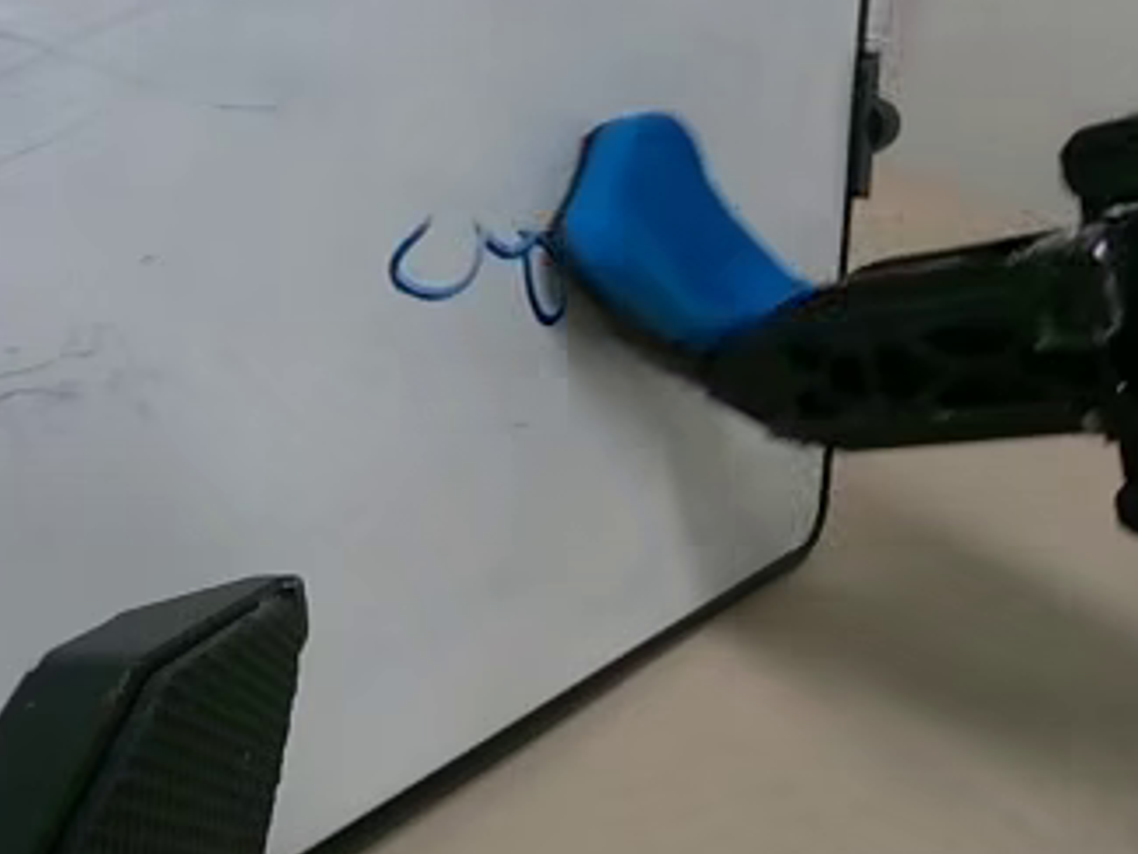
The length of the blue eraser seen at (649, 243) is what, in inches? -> 1.6 inches
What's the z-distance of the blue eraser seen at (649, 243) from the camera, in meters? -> 0.218 meters
